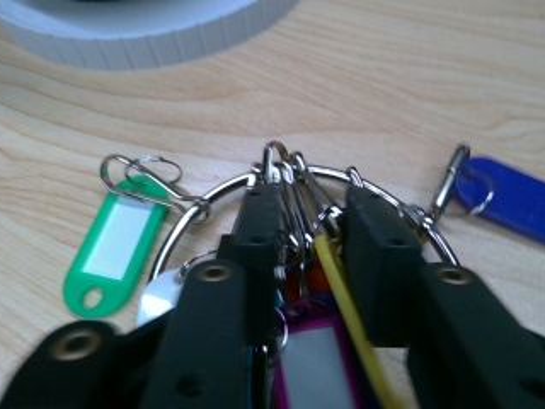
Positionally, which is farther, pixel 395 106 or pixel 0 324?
pixel 395 106

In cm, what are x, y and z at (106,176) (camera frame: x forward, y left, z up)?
(13.0, 5.8, 1.0)

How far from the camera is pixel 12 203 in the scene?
12.7cm

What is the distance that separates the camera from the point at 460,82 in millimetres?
146

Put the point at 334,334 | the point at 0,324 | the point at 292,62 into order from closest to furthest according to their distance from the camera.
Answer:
the point at 334,334
the point at 0,324
the point at 292,62

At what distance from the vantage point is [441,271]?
0.068 meters

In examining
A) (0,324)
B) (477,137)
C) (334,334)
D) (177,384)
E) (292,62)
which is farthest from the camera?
(292,62)

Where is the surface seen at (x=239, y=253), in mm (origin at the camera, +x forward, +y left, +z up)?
(73, 6, -10)

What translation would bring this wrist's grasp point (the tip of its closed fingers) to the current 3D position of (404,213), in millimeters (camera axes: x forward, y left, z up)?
(6, -31, 3)

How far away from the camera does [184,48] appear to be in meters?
0.152

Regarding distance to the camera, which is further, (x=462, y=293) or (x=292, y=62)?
(x=292, y=62)

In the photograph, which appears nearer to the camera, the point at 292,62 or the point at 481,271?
the point at 481,271

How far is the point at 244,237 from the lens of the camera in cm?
7.5

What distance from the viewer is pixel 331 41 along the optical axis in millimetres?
160

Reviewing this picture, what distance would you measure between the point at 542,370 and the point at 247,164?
101 millimetres

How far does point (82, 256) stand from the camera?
0.115 metres

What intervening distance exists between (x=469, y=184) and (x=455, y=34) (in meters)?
0.081

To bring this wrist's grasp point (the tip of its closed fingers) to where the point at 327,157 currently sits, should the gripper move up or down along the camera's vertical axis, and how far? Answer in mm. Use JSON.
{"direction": "up", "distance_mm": 23}

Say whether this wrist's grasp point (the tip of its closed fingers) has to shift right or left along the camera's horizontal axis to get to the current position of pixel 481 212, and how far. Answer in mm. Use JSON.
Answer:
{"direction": "right", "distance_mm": 55}

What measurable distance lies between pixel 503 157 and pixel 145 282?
12.7 cm

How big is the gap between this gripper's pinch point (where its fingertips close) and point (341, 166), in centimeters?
2.9

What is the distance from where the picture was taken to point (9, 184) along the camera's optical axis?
0.429 ft

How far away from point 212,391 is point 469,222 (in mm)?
102

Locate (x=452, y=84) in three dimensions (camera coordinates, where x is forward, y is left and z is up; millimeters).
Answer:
(145, -72, 48)

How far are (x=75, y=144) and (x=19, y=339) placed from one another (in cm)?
6.9

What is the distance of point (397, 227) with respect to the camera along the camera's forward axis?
7.8 cm
